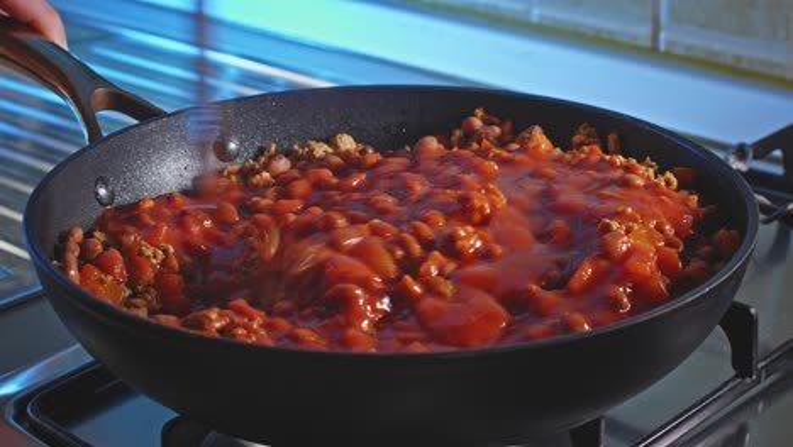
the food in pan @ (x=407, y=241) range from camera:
29.8 in
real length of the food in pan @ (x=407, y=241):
10.8 in
